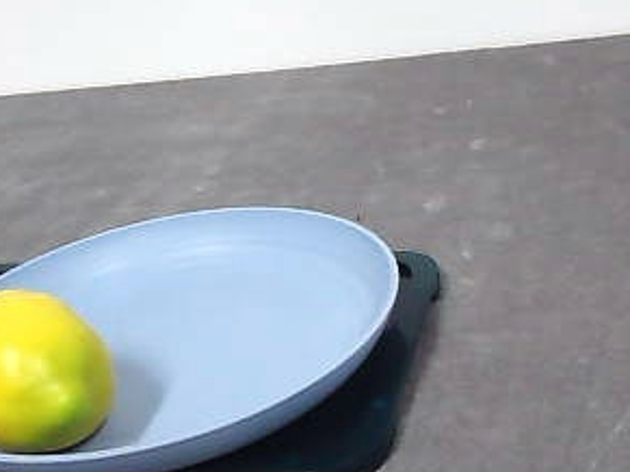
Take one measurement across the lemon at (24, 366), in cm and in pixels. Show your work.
Actual size ≈ 5.8 cm
Opposite edges: (24, 291), (24, 451)
Size in the image = 451 - 291 = 160 px
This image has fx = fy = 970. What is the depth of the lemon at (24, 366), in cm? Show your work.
Distance from the camera = focal length × actual size / size in the image = 970 × 5.8 / 160 = 35.2 cm
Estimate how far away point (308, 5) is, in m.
0.757
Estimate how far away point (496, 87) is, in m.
0.671
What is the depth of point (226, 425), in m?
0.319
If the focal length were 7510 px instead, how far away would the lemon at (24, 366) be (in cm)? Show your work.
Distance from the camera = focal length × actual size / size in the image = 7510 × 5.8 / 160 = 272.2 cm
